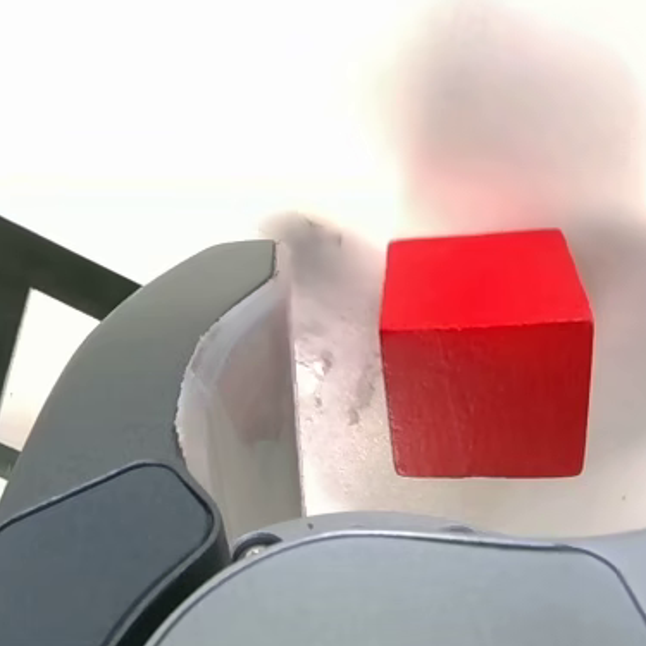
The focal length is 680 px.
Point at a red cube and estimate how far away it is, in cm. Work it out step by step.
Pixel: (488, 354)
Edges: (381, 354), (591, 354)
Size in the image = 591 - 381 = 210 px
Real size: about 3.7 cm
Depth = focal length * real size / size in the image = 680 * 3.7 / 210 = 12.0 cm
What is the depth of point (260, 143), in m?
0.159
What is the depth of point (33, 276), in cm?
19.1
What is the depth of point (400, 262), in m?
0.150
